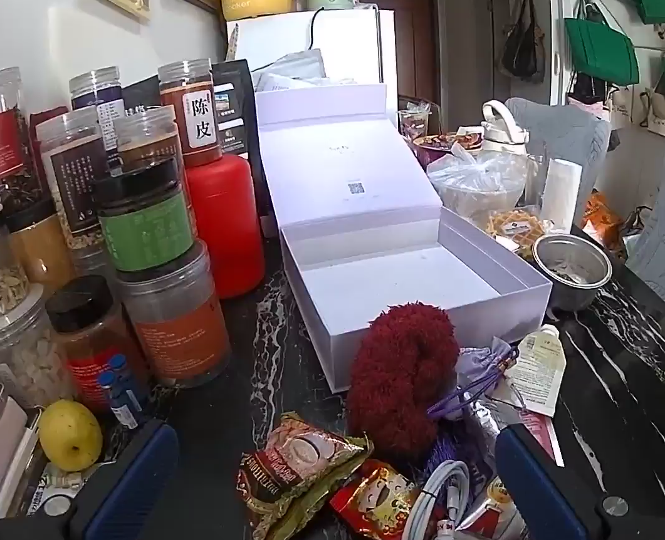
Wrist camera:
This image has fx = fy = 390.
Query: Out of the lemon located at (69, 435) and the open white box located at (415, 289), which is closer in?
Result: The lemon.
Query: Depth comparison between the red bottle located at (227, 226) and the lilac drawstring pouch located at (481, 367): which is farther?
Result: The red bottle.
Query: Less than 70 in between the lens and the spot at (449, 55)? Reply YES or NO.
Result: NO.
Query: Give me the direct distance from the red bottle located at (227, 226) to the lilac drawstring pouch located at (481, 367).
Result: 11.3 in.
